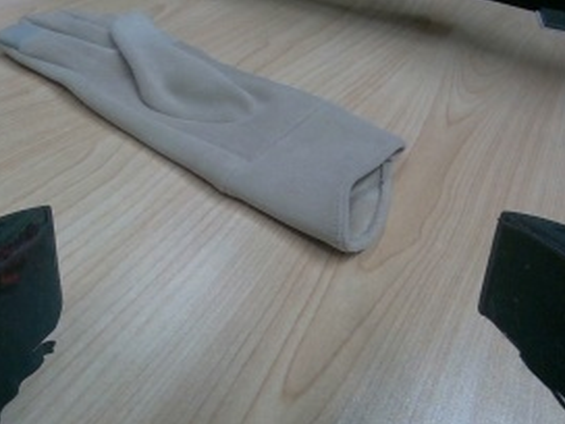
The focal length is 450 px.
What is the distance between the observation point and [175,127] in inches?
8.67

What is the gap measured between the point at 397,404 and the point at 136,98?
0.190m

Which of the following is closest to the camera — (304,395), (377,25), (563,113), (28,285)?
(28,285)

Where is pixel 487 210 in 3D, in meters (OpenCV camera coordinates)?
(0.090, 0.000, 0.211)

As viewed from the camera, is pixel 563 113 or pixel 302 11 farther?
pixel 302 11

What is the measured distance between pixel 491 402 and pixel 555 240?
0.287 ft

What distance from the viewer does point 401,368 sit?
0.147 meters

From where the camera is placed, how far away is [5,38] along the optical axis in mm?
241

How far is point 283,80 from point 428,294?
15.8 cm

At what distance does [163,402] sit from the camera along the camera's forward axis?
0.125m

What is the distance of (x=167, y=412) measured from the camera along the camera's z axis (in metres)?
0.123

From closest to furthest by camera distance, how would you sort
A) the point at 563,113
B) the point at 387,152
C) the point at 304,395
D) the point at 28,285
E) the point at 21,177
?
the point at 28,285 < the point at 304,395 < the point at 21,177 < the point at 387,152 < the point at 563,113

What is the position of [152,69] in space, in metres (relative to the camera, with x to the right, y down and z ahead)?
(-0.070, -0.077, 0.237)

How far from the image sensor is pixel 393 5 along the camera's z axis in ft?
1.285

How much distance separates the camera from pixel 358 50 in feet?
1.040

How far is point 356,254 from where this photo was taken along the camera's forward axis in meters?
0.180

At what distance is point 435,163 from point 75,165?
0.171 meters

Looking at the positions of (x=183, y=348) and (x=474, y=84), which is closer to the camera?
(x=183, y=348)

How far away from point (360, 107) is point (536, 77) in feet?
0.462

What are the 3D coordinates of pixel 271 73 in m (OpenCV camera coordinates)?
(-0.008, -0.084, 0.277)

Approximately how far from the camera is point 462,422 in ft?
0.450

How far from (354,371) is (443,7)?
36.1 cm

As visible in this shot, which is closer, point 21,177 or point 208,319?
point 208,319
